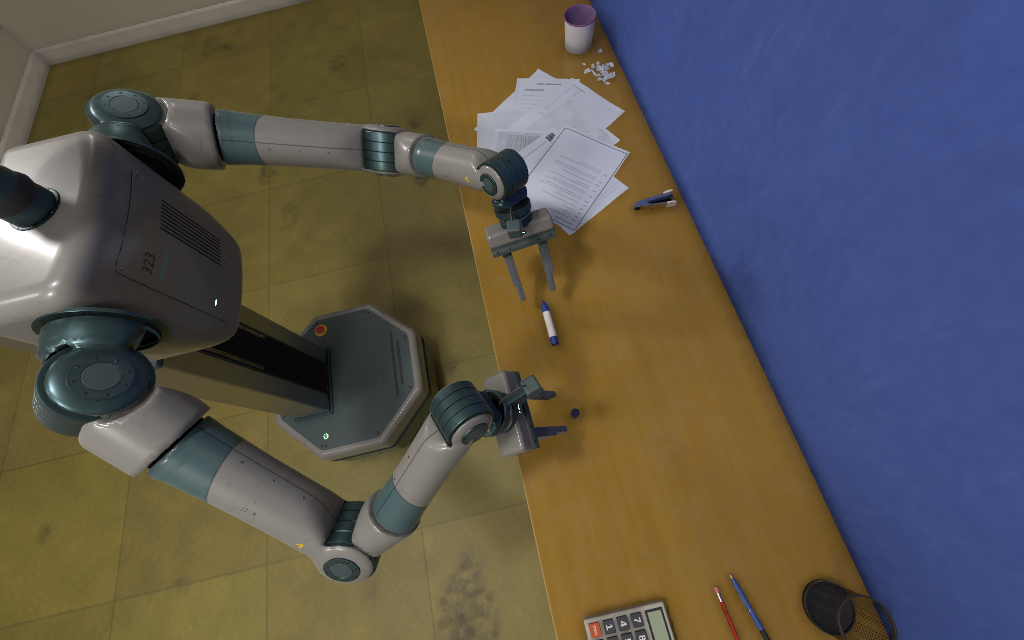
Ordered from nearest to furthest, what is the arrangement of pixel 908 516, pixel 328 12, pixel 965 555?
pixel 965 555 → pixel 908 516 → pixel 328 12

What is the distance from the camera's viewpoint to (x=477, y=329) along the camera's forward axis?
1745 mm

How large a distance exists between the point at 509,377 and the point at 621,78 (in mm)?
1034

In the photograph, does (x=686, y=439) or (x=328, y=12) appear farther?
(x=328, y=12)

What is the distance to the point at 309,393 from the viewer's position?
1300 mm

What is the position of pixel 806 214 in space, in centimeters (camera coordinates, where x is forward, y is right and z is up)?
(63.6, 47.5, 17.0)

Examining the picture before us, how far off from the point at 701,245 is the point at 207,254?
105.1 cm

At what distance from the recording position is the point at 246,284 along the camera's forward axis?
1.94 meters

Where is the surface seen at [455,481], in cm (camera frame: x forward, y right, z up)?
(153.2, -21.9, -62.7)

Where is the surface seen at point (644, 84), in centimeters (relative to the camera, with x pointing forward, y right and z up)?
(108.0, 36.3, 64.4)

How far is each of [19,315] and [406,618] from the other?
1403mm

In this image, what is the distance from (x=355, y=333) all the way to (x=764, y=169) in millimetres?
1358

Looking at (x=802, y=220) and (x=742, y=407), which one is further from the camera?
(x=742, y=407)

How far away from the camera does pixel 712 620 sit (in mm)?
706

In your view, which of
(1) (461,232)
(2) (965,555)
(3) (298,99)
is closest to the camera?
(2) (965,555)

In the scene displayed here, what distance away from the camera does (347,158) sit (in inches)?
32.45

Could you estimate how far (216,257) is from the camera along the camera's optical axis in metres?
0.74

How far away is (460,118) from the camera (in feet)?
3.88

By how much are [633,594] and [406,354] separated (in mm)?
1027

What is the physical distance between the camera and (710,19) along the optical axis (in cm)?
75.1

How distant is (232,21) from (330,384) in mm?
2888

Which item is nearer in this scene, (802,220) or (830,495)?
(802,220)

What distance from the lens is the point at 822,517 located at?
0.74 m
